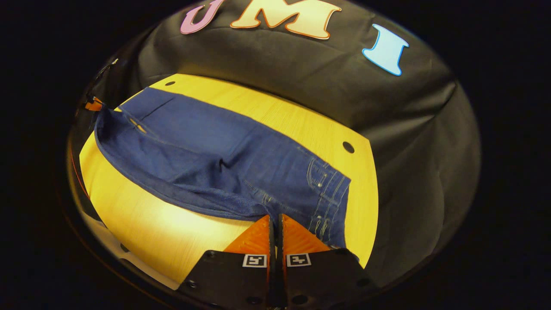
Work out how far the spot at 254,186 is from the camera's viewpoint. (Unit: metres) Depth: 0.273 metres.
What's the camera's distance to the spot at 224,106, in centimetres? That's 41.8 centimetres.
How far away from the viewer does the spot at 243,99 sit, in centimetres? I'd estimate 46.9 centimetres.
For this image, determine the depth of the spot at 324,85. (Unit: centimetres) 41.4 centimetres.
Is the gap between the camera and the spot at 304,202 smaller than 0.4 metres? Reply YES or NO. YES.
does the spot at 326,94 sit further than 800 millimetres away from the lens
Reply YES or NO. NO.
